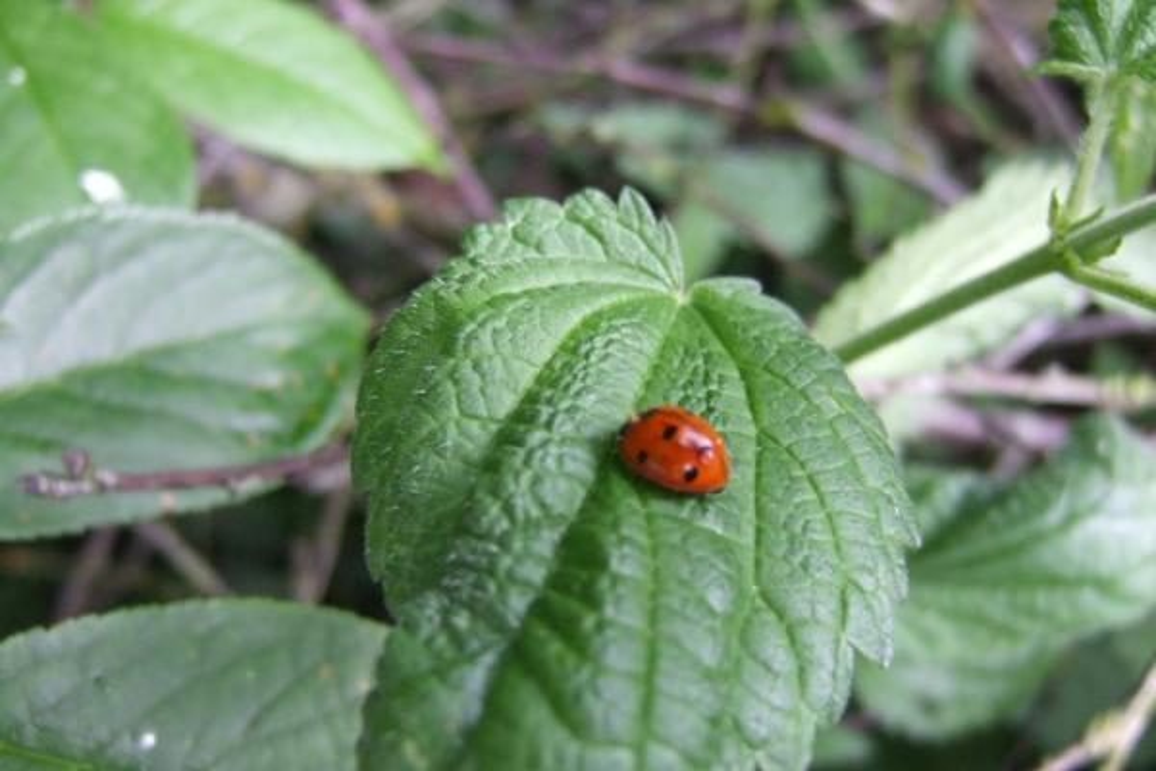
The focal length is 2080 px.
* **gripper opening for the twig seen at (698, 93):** 0.2 cm
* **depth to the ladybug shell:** 11.4 cm
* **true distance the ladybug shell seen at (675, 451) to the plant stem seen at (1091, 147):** 3.6 cm
